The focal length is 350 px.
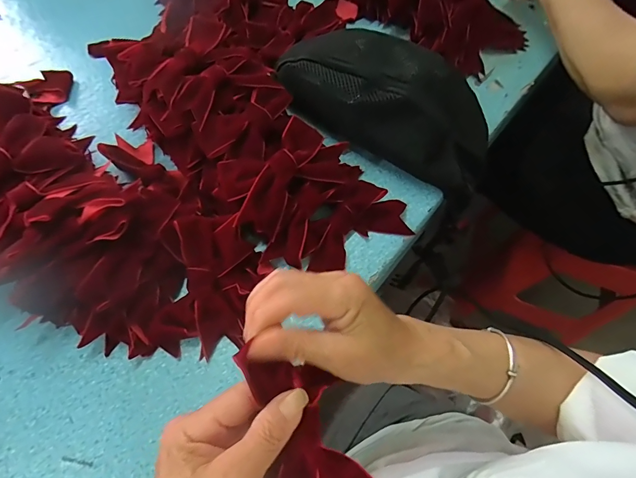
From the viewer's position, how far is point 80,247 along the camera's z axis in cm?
29.5

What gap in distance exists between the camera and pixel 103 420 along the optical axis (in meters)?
0.296

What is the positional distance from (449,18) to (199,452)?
58.3cm

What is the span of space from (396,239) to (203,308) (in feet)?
0.679

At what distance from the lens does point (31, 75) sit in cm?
47.5

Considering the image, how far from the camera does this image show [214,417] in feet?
0.665

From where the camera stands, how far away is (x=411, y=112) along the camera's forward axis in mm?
372

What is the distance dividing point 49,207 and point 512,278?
851 mm

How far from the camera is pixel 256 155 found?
1.145 ft

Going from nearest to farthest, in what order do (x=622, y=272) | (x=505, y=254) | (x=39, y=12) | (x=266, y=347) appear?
1. (x=266, y=347)
2. (x=39, y=12)
3. (x=622, y=272)
4. (x=505, y=254)

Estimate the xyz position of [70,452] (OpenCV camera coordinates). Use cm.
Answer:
(-20.0, 17.2, 28.5)

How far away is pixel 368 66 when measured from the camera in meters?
0.406

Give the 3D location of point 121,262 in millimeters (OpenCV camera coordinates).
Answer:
(-168, 20, 303)

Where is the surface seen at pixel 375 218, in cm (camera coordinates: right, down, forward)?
(6.2, -2.2, 38.1)

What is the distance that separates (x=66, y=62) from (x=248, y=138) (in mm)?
344

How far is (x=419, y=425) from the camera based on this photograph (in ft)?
1.262

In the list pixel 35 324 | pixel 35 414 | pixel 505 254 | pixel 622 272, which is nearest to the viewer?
pixel 35 414

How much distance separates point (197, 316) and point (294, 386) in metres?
0.138

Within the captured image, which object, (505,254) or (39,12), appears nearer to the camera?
(39,12)

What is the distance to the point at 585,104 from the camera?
21.51 inches

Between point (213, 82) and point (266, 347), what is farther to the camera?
point (213, 82)

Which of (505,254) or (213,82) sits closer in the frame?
(213,82)

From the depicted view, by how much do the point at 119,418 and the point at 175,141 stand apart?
0.846 feet
